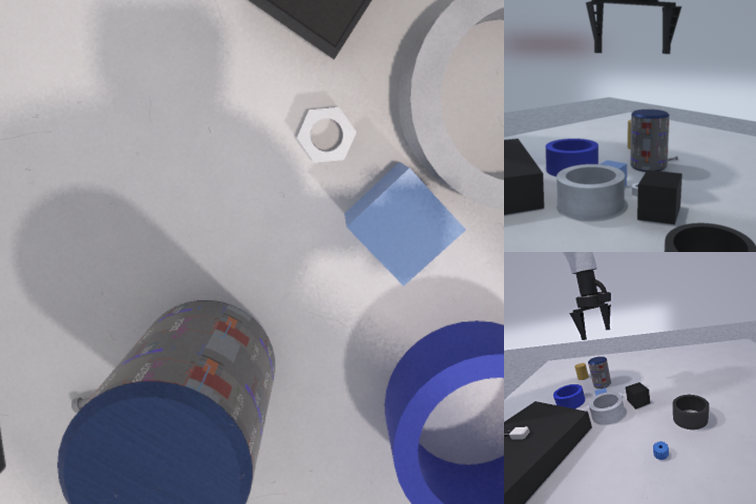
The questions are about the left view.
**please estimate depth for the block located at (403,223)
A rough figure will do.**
It's about 27 cm away.

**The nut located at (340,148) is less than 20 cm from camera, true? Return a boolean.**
false

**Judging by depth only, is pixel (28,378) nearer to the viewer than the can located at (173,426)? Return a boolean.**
false

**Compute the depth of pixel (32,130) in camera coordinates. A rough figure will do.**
Its depth is about 33 cm.

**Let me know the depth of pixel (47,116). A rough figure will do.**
Depth: 32 cm.

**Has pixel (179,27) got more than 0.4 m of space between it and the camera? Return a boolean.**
false

